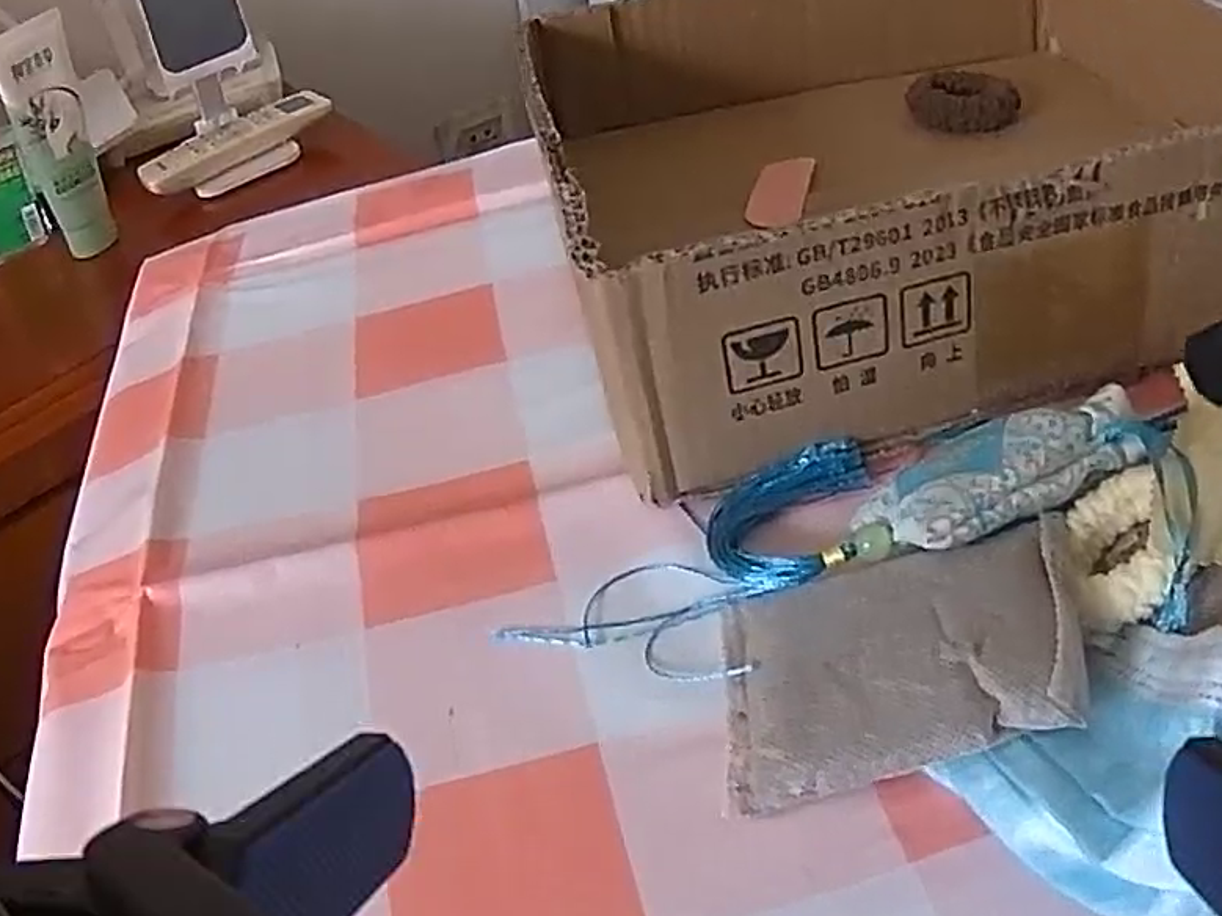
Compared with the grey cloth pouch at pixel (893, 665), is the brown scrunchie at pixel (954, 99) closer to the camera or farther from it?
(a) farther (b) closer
a
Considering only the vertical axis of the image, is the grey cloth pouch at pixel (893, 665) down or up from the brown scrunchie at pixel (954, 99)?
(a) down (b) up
a
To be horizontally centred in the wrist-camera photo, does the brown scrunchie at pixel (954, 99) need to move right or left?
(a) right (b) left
b
